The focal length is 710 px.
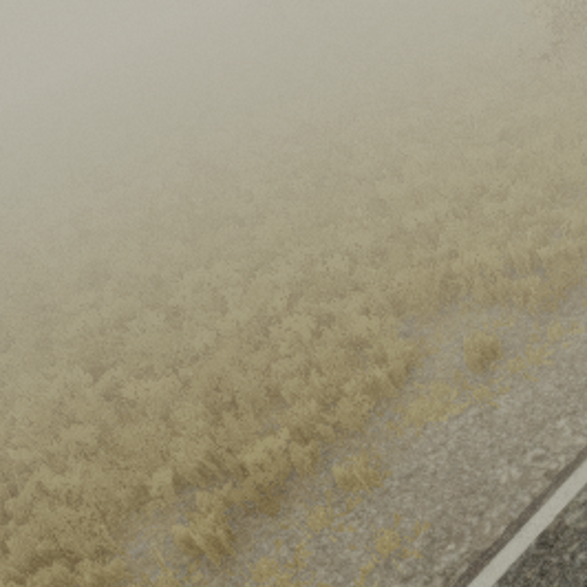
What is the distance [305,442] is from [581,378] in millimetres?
2943

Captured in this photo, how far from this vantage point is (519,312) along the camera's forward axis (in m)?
8.04

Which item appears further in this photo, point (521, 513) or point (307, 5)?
point (307, 5)

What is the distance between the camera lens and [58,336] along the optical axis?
41.0 feet

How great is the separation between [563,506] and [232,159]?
1432cm

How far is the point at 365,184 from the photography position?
13.0 meters

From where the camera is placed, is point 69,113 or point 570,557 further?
point 69,113

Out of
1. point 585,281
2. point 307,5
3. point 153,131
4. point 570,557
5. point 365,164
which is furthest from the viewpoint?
point 307,5

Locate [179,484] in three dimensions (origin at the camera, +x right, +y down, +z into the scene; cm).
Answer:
(-119, 212, 794)

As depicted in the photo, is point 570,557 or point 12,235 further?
point 12,235

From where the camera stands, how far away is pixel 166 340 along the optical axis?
10387mm

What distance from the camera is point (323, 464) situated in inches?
280

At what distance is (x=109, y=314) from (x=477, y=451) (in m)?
7.58

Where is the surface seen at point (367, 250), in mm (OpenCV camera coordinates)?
(1212, -652, 11051)

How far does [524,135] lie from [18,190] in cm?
1641

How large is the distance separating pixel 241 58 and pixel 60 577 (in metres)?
25.9

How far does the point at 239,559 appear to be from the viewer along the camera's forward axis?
6.46 metres

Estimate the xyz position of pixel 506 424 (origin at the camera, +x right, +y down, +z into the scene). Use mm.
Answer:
(2070, 1270, 6509)

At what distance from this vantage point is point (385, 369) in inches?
300

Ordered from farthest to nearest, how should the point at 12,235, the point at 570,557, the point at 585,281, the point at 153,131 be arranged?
the point at 153,131 → the point at 12,235 → the point at 585,281 → the point at 570,557

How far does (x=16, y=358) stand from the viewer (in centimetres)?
1268

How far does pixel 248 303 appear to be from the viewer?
10.5 m
